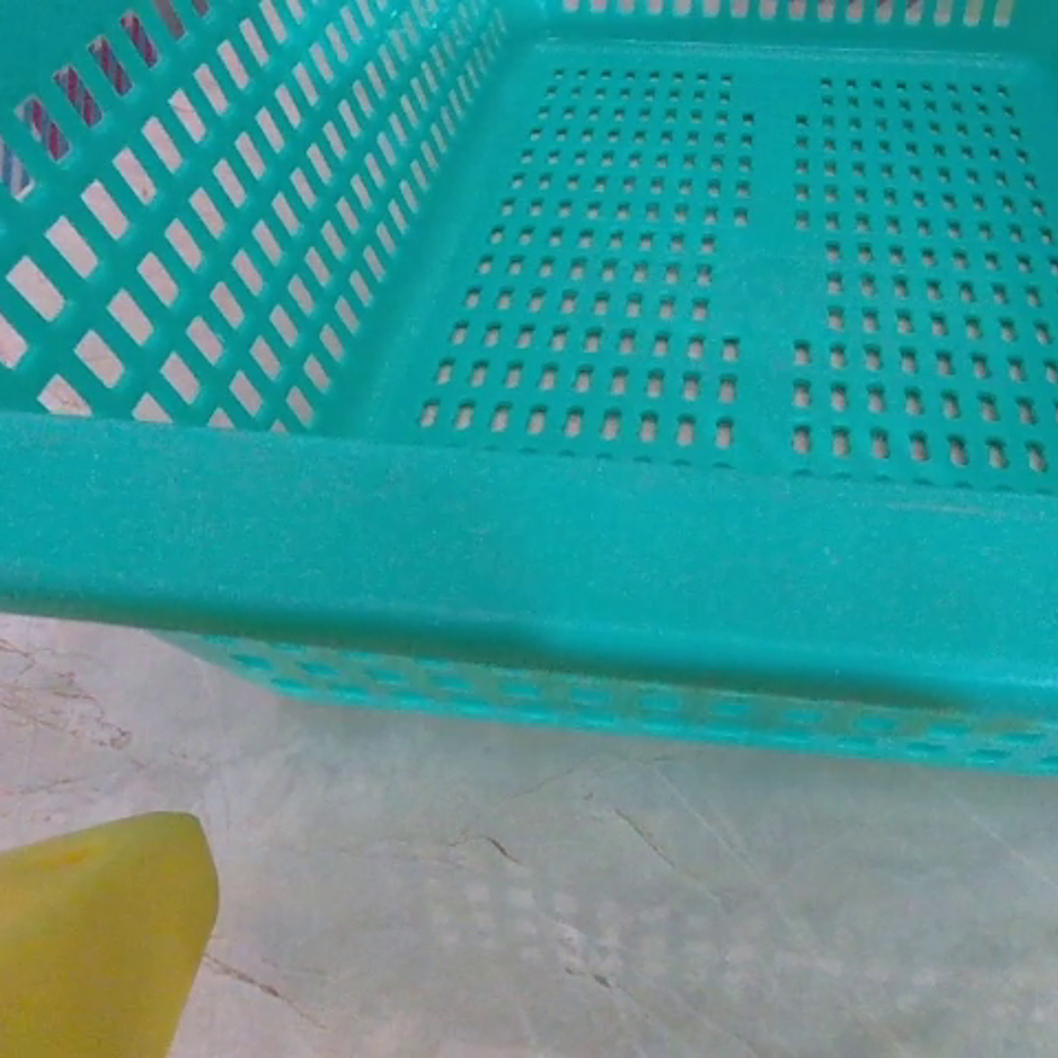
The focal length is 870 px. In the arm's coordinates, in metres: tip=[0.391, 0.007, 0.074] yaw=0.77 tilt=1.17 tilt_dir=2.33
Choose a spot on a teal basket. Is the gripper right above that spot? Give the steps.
Teal basket: pixel (829, 375)
Where the gripper would land: (639, 988)
Error right in the image: about 0.049 m
Error up in the image: about 0.134 m
Image right, in the arm's axes = (cos(yaw), sin(yaw)) = (cos(0.77), sin(0.77)) = (0.718, 0.696)
Image up, in the arm's axes = (-sin(yaw), cos(yaw)) = (-0.696, 0.718)
Move = error right * image right + error up * image up = 0.049 * (0.718, 0.696) + 0.134 * (-0.696, 0.718) = (-0.058, 0.130) m
Target = tip + move = (0.391, 0.007) + (-0.058, 0.130) = (0.333, 0.137) m
Length of the move = sqrt((-0.058)^2 + 0.130^2) = 0.142 m
Lined up (within 0.02 m)? 0.142 >= 0.02, so no
